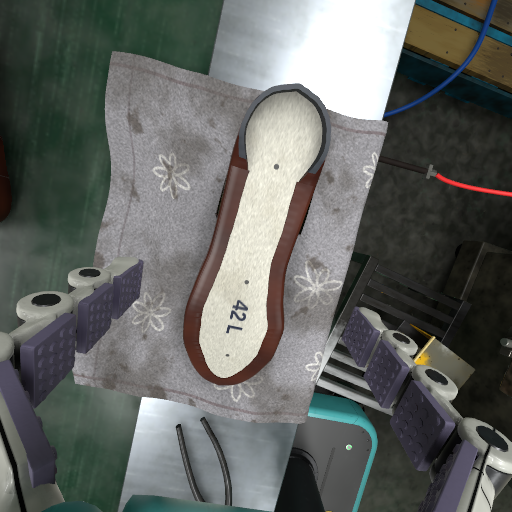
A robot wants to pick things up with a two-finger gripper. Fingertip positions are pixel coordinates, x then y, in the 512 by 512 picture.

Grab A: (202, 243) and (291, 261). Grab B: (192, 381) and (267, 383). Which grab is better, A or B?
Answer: A

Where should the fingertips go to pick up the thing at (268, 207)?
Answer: [[194, 268], [286, 281]]

